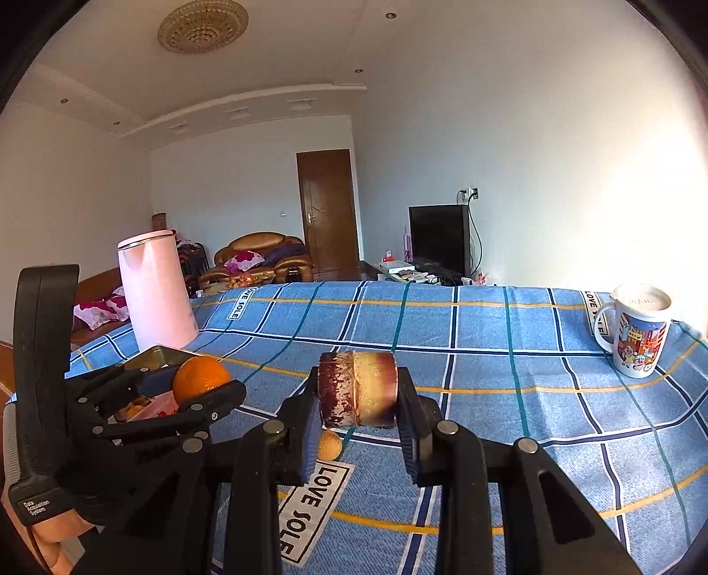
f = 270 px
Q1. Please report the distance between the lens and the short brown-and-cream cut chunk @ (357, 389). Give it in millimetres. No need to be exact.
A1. 99

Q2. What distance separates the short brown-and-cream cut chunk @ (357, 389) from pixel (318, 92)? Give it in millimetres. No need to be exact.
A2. 4126

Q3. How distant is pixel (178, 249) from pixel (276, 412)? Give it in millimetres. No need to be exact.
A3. 4112

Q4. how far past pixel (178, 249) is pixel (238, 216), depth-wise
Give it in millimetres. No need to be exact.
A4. 532

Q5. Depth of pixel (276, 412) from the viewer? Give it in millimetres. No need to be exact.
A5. 255

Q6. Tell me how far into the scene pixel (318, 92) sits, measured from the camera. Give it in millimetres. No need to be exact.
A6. 2902

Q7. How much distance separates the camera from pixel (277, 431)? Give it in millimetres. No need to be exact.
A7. 72

